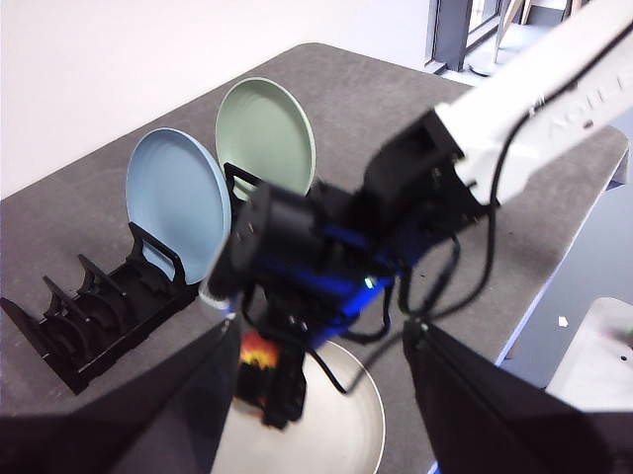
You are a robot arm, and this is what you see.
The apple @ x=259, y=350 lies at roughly 348 mm from the camera.
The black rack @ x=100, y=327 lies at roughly 550 mm from the camera.
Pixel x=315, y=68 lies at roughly 1062 mm from the camera.
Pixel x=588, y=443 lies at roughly 56 mm from the camera.
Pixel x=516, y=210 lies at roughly 685 mm from the camera.
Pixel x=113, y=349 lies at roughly 531 mm from the camera.
